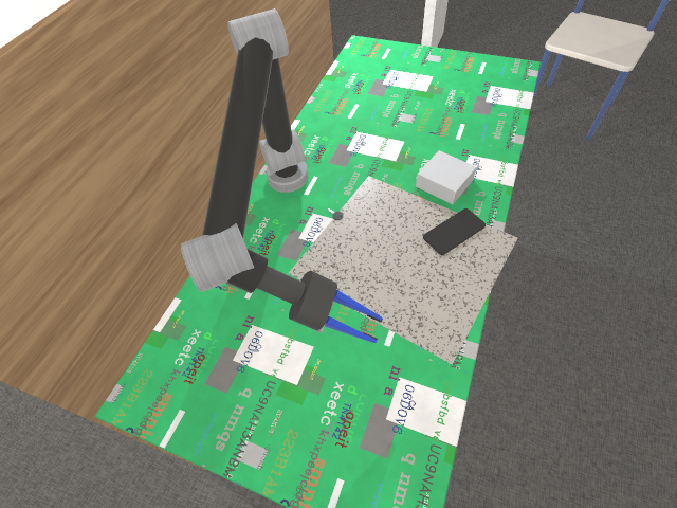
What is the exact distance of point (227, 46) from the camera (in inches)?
40.38

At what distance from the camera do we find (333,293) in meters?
0.721

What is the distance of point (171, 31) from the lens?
0.847 metres

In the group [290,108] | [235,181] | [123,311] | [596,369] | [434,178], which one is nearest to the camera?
[235,181]

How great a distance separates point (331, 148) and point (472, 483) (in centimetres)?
126.0

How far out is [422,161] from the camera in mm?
1147

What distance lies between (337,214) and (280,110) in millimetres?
283

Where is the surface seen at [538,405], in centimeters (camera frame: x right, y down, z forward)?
(77.9, 59.0, 162.9)

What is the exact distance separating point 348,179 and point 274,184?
0.198 meters

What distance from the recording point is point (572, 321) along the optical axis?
1815 millimetres

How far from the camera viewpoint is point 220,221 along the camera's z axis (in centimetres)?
65.6

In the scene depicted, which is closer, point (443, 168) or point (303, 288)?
point (303, 288)

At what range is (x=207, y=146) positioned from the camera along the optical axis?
1.058 m

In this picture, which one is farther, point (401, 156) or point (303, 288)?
point (401, 156)

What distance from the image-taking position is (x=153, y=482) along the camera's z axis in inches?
61.62

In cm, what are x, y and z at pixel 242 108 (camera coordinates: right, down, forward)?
(-16.5, -25.0, 72.1)

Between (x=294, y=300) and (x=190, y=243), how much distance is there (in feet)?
0.616
